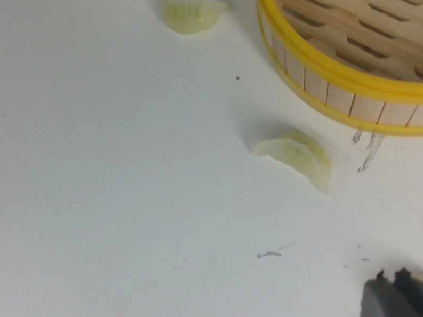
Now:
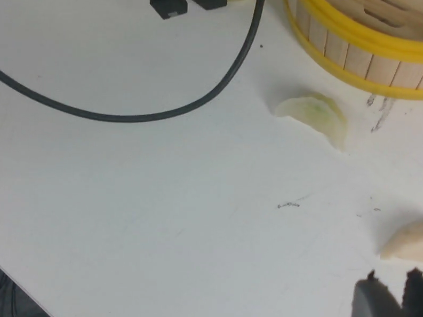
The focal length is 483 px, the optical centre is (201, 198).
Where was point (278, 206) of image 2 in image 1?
[257, 256]
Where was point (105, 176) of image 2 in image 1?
[73, 223]
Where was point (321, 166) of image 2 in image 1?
[304, 211]
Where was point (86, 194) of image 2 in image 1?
[53, 243]
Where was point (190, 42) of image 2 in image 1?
[162, 74]
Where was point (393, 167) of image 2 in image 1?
[382, 212]
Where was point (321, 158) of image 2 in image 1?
[304, 202]
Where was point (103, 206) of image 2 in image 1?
[71, 256]
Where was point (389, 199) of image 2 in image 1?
[378, 248]
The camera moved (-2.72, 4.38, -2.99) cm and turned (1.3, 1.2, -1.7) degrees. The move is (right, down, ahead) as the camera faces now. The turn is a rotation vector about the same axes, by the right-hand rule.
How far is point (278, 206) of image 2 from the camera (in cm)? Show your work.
Match in image 1: (257, 256)
Lens distortion: small
With the camera's turn undone = (257, 256) rotated by (-1.3, -1.2, 1.7) degrees = (245, 268)
Parallax in y = 268 - 206 = 62 px
Pixels from centre = 268 - 198 = 70 px
Depth = (focal length × move down - pixels from centre × move ahead) / parallax = (483 × 4.38 - 70 × (-2.99)) / 62 = (2115.54 - (-209.3)) / 62 = 2324.84 / 62 = 37.5 cm
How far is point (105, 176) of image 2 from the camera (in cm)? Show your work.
Match in image 1: (73, 223)
Lens distortion: small
With the camera's turn undone = (73, 223) rotated by (-1.3, -1.2, 1.7) degrees = (61, 230)
Parallax in y = 230 - 176 = 54 px
Pixels from centre = 230 - 198 = 32 px
Depth = (focal length × move down - pixels from centre × move ahead) / parallax = (483 × 4.38 - 32 × (-2.99)) / 54 = (2115.54 - (-95.68)) / 54 = 2211.22 / 54 = 40.9 cm
